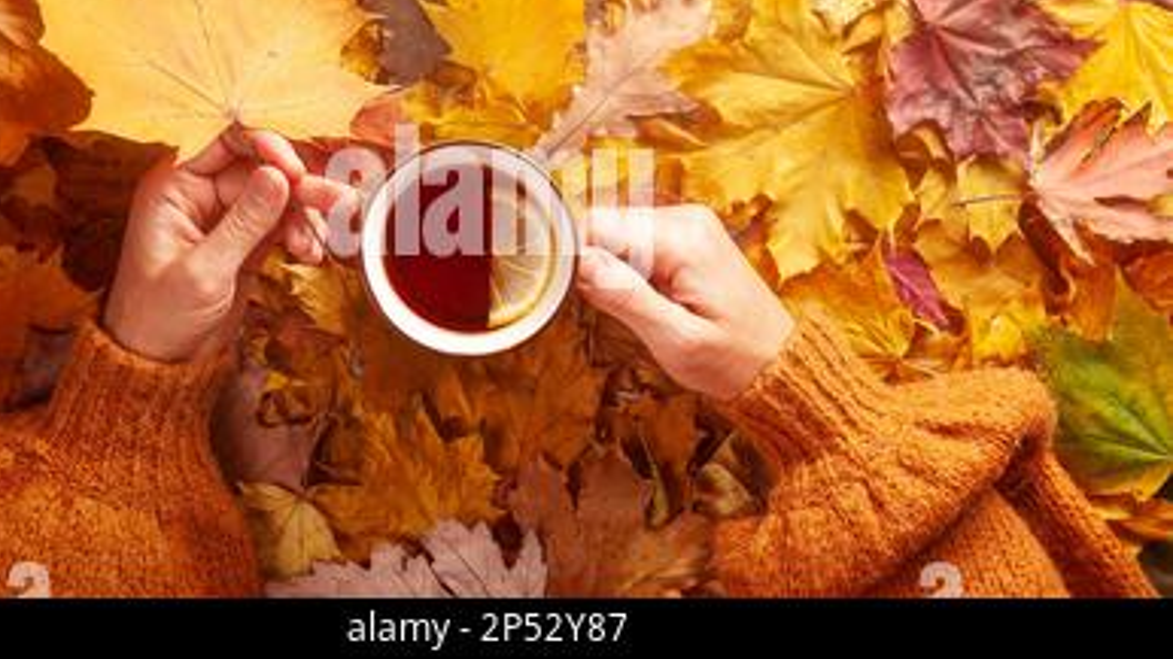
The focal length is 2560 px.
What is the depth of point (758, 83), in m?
1.06
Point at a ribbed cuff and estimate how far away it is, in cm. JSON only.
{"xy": [132, 399], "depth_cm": 105.1}
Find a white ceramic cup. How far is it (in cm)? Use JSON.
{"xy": [502, 174], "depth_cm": 103.6}
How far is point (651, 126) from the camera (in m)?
1.06
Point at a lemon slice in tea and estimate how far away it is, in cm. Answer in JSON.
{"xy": [518, 259], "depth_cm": 103.7}
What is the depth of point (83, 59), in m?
1.02
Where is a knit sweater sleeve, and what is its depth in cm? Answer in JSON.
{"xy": [897, 475], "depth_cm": 105.6}
